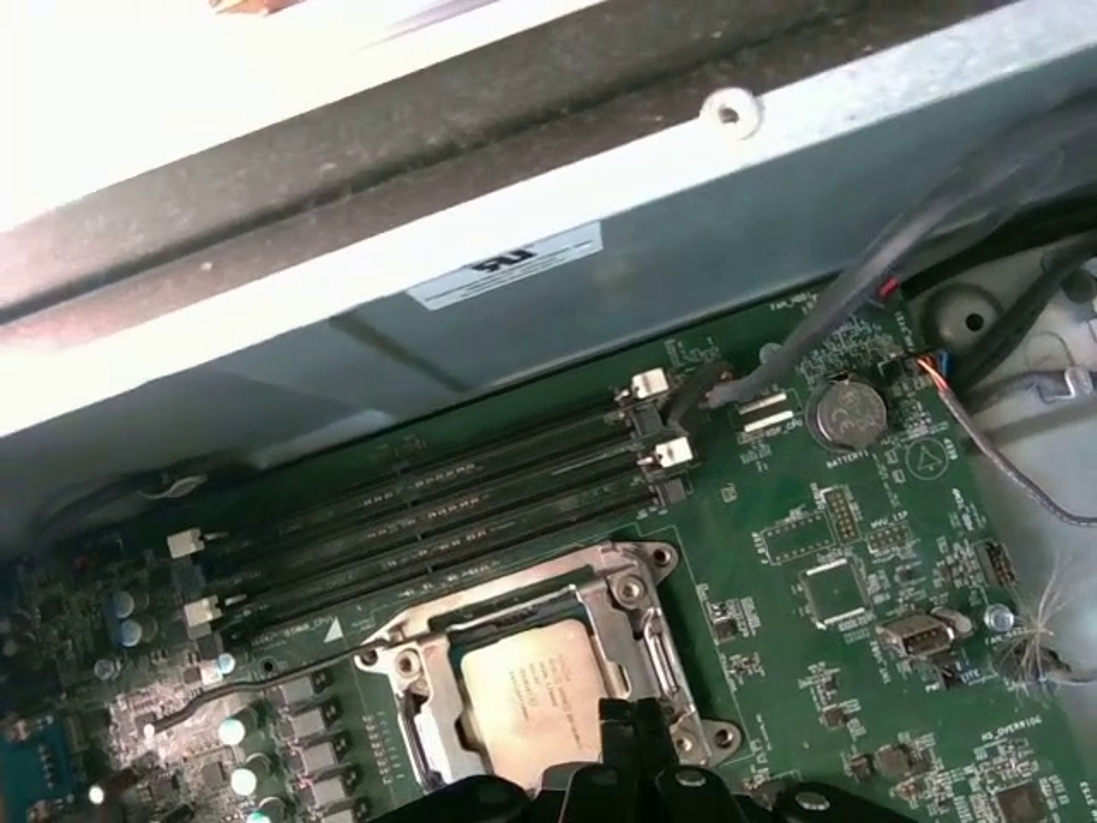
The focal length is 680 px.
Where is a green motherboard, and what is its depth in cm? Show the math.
Position in the image: (840, 609)
Edge pixels: (28, 558), (1008, 558)
Span in pixels = 1008 − 28 = 980 px
Real span ≈ 30.3 cm
Depth = focal length × real span ÷ span in pixels = 680 × 30.3 ÷ 980 = 21.0 cm
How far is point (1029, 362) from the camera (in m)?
0.221
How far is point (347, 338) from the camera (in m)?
0.110
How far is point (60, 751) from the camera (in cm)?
21.0
